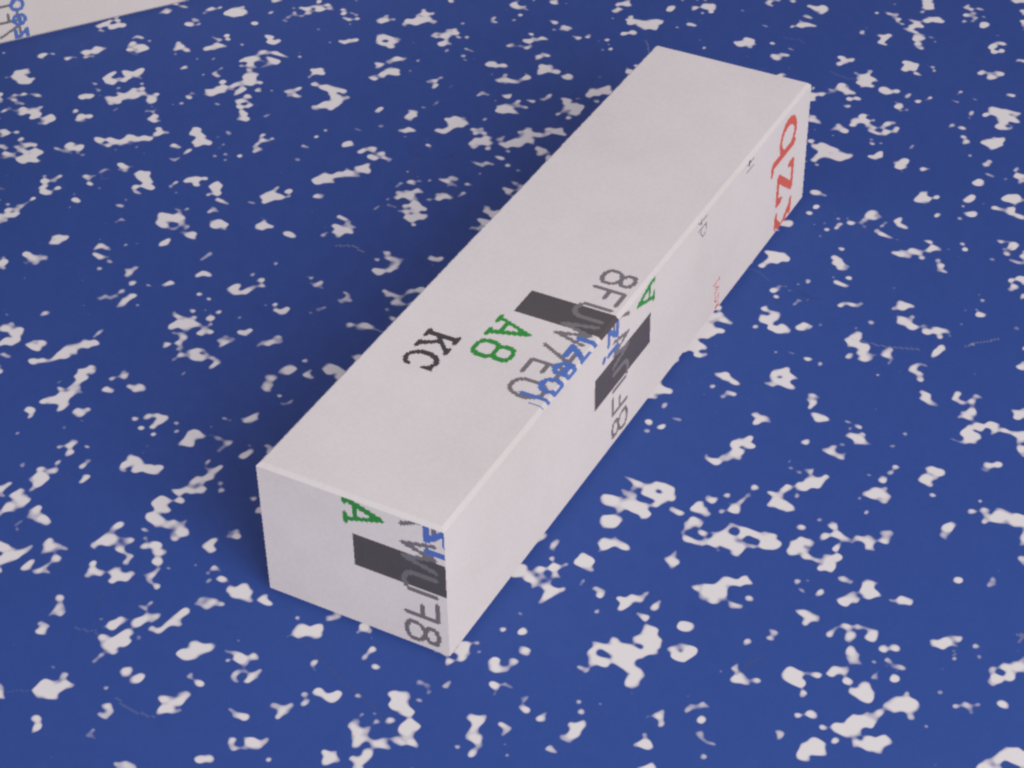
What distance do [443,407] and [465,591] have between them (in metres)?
0.038

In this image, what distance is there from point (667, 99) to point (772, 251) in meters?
0.046

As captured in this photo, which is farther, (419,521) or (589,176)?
(589,176)

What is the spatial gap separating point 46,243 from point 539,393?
166 millimetres

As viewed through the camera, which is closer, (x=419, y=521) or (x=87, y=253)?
(x=419, y=521)

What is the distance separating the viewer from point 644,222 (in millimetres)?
481

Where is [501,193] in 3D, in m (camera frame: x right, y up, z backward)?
(-0.003, 0.049, -0.554)

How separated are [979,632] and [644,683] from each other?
0.069 meters

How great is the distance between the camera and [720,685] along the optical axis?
1.369ft

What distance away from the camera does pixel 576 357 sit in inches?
17.43

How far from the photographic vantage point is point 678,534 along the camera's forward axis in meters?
0.451

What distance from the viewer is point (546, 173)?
1.632 ft

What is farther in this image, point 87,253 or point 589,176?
point 87,253

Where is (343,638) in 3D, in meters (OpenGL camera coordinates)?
(-0.034, -0.051, -0.429)

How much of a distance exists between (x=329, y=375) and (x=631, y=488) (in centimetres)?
7.9

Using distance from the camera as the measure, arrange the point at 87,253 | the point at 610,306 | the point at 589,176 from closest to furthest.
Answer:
the point at 610,306 → the point at 589,176 → the point at 87,253

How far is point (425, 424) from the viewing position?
1.399ft

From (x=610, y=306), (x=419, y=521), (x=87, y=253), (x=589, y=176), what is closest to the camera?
(x=419, y=521)

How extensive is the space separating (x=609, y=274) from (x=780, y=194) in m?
0.083

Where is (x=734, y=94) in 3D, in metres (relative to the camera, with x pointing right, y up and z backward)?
(0.054, 0.071, -0.524)

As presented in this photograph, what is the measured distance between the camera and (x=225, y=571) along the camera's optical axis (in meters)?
0.444

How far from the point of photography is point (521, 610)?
1.424 ft

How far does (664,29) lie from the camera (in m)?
0.619
